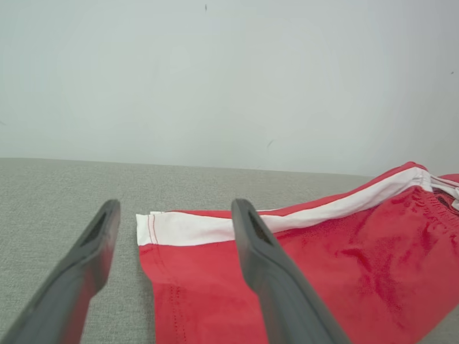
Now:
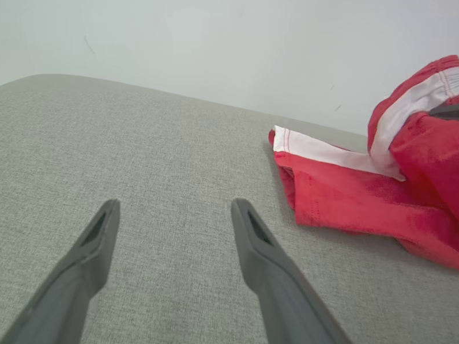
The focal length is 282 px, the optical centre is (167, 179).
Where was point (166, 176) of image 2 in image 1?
hidden
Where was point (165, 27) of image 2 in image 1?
[80, 91]
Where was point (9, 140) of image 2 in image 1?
out of view
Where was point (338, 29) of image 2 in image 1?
[253, 74]
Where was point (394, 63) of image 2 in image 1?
[310, 97]
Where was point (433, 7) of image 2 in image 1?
[334, 43]
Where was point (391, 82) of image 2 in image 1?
[312, 114]
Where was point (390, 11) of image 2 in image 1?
[297, 51]
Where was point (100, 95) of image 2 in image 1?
[3, 189]
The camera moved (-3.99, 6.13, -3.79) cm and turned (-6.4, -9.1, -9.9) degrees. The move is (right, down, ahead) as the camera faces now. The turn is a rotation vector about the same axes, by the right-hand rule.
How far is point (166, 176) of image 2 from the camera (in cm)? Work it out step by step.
In image 1: hidden, so can't triangulate
Depth by eye ≈ 24.9 cm
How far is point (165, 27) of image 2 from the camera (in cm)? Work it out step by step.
In image 1: (80, 91)
Lens distortion: small
Corrected for the turn = (80, 91) rotated by (6.4, 9.1, 9.9) degrees = (143, 48)
Parallax in x = 143 − 165 = -22 px
Pixels from centre = 143 − 167 = -24 px
Depth = (focal length × move right − pixels from centre × move ahead) / parallax = (282 × (-3.99) − (-24) × (-3.79)) / (-22) = (-1125.18 − 90.96) / (-22) = -1216.14 / (-22) = 55.3 cm
